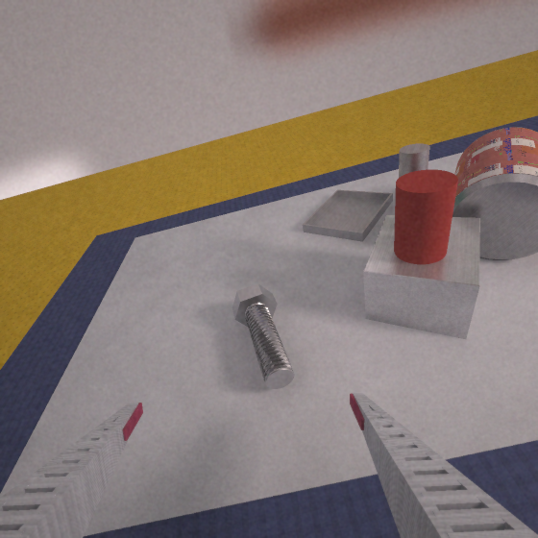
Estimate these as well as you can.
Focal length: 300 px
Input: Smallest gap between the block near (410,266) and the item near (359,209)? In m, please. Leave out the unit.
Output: 0.038
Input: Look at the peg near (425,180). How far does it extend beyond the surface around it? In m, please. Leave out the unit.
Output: 0.050
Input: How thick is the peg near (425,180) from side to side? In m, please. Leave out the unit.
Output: 0.032
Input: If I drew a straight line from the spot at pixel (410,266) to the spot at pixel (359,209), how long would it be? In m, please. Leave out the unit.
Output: 0.178
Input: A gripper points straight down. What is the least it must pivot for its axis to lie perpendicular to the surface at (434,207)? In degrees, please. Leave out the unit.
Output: 90
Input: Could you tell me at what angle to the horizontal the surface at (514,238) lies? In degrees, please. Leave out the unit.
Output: 90
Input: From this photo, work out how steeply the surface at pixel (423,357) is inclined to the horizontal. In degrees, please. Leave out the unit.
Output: 0
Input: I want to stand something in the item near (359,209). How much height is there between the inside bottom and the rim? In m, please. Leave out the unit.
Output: 0.008
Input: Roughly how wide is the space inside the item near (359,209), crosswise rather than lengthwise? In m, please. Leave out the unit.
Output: 0.067
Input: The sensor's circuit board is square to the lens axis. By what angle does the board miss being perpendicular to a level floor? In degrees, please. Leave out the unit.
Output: 36
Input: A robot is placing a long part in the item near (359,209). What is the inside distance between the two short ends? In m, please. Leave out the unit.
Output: 0.087
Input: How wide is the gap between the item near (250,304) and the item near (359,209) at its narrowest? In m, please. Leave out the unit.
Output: 0.115
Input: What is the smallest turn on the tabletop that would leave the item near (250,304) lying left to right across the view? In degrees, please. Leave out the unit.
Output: 74
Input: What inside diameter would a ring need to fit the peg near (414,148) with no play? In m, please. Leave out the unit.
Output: 0.018
